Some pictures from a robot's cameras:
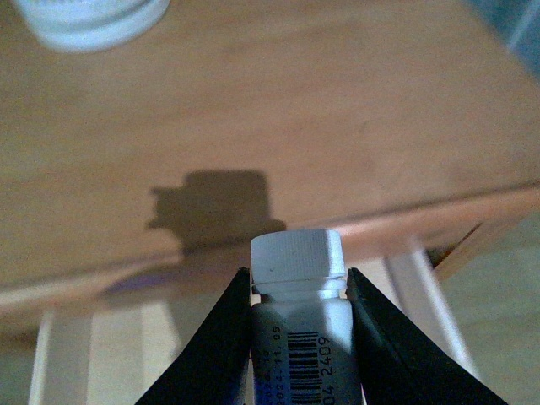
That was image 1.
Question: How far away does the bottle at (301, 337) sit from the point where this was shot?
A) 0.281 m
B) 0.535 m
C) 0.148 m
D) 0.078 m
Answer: D) 0.078 m

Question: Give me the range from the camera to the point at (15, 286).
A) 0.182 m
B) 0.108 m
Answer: A) 0.182 m

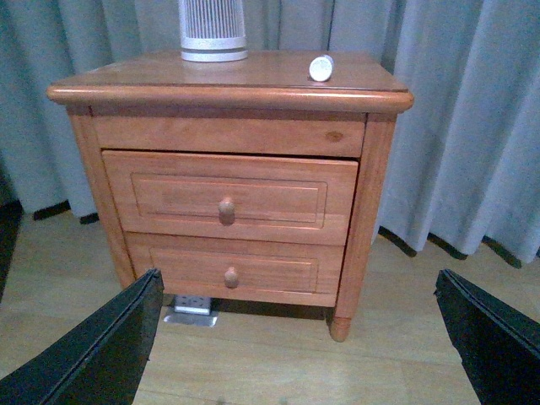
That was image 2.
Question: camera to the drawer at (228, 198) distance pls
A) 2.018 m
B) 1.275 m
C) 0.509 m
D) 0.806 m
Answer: C) 0.509 m

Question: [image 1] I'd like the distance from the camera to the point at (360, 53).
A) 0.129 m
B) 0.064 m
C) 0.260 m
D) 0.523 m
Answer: C) 0.260 m

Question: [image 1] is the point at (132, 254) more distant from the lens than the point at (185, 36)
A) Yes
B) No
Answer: B) No

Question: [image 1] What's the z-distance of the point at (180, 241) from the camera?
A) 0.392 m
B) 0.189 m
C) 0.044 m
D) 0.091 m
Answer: B) 0.189 m

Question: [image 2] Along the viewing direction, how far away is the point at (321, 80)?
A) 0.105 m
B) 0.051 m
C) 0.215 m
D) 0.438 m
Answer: D) 0.438 m

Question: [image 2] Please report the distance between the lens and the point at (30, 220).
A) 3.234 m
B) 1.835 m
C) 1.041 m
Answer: C) 1.041 m

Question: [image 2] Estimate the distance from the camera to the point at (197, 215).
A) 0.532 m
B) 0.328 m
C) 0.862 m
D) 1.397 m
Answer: A) 0.532 m

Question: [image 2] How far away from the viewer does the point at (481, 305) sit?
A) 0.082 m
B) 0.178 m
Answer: A) 0.082 m

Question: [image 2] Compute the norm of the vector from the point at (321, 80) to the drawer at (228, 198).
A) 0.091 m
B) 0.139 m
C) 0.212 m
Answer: C) 0.212 m

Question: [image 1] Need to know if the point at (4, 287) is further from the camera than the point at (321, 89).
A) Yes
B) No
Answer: B) No

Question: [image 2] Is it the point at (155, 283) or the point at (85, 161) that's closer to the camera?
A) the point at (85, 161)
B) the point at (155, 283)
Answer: B) the point at (155, 283)

